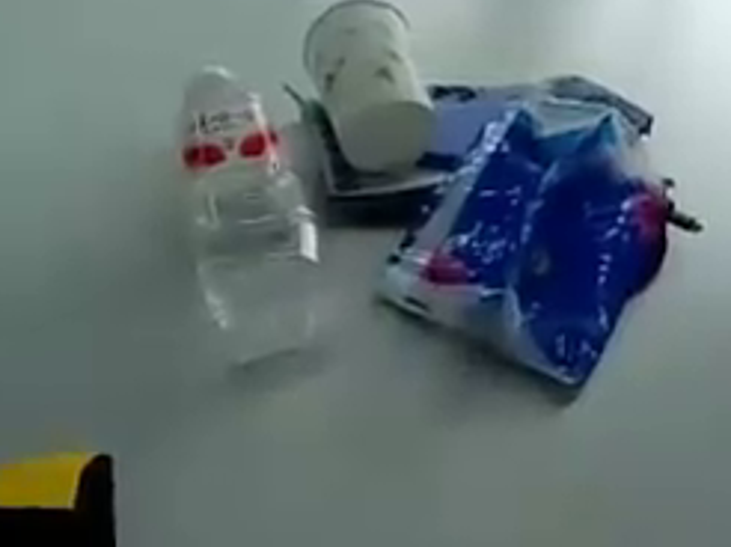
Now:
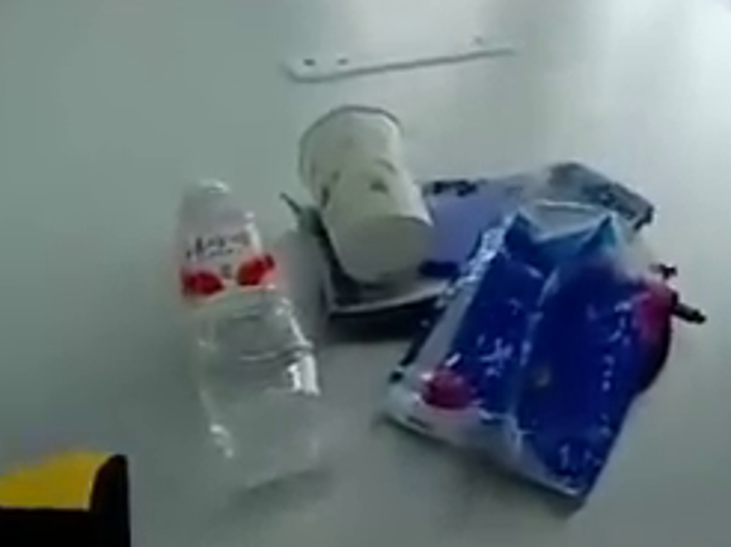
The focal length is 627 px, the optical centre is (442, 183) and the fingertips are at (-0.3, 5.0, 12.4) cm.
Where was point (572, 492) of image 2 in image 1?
[568, 381]
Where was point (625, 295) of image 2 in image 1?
[623, 195]
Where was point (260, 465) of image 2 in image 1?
[253, 340]
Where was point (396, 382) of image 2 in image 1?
[394, 263]
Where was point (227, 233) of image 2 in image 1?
[231, 110]
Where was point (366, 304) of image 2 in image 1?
[366, 189]
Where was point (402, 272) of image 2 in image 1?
[402, 163]
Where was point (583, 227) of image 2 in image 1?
[584, 124]
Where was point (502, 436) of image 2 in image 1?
[500, 316]
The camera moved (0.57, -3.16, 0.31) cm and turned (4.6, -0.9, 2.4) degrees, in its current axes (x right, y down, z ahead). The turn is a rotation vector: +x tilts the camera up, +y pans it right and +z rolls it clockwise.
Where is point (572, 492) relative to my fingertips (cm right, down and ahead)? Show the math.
In image 1: (568, 381)
Lens distortion: too large to triangulate
Estimated depth ≈ 24.6 cm
Right of the camera ≈ 5.6 cm
Down from the camera ≈ 13.4 cm
Offset = (right, down, depth) − fingertips = (5.6, 13.4, 24.6) − (-0.3, 5.0, 12.4) = (5.9, 8.4, 12.2) cm
Between the fingers? no
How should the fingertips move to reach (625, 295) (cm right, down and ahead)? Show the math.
In image 1: (623, 195)
Lens distortion: too large to triangulate
Estimated depth ≈ 31.9 cm
Right of the camera ≈ 9.7 cm
Down from the camera ≈ 5.9 cm
Offset = (right, down, depth) − fingertips = (9.7, 5.9, 31.9) − (-0.3, 5.0, 12.4) = (10.0, 0.9, 19.5) cm
Between the fingers? no
